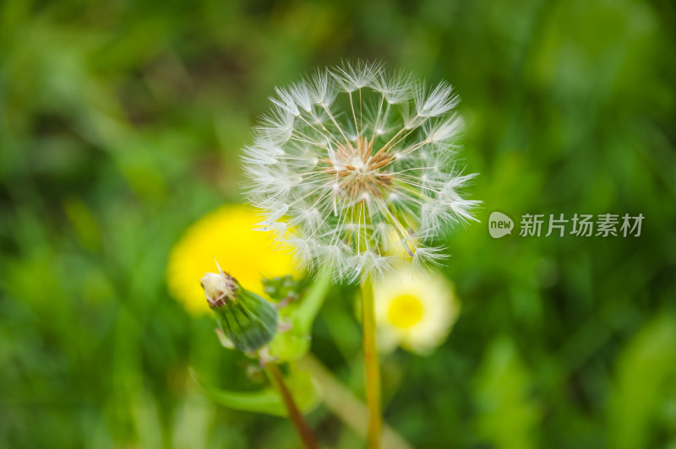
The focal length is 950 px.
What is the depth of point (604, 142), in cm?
29.3
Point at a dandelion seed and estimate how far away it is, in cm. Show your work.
Position in the image: (358, 169)
Edges: (243, 160), (471, 177)
Size in pixels = √((471 - 243)² + (177 - 160)²) = 229 px
Actual size ≈ 4.4 cm
Distance from the camera = focal length · actual size / size in pixels = 950 · 4.4 / 229 = 18.3 cm
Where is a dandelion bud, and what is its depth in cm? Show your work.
Position in the image: (240, 311)
Edges: (206, 273), (267, 343)
Size in pixels = √((267 - 206)² + (343 - 273)²) = 93 px
Actual size ≈ 1.7 cm
Distance from the camera = focal length · actual size / size in pixels = 950 · 1.7 / 93 = 17.4 cm
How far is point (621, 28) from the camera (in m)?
0.313
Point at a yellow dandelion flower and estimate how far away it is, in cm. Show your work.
Position in the image: (229, 253)
Edges: (166, 272), (273, 241)
Size in pixels = √((273 - 166)² + (272 - 241)²) = 111 px
Actual size ≈ 3.2 cm
Distance from the camera = focal length · actual size / size in pixels = 950 · 3.2 / 111 = 27.4 cm
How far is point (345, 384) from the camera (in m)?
0.270
